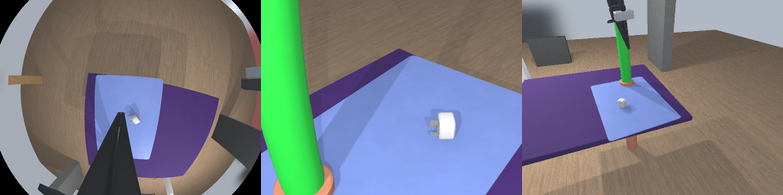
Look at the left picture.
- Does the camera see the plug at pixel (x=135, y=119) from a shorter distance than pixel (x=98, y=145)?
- Yes
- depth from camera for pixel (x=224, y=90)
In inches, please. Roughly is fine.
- About 35 inches
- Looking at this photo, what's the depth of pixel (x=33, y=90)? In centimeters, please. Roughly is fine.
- About 127 centimeters
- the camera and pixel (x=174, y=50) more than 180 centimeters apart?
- No
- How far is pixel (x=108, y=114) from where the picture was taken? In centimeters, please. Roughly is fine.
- About 45 centimeters
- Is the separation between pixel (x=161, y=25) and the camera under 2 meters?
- Yes
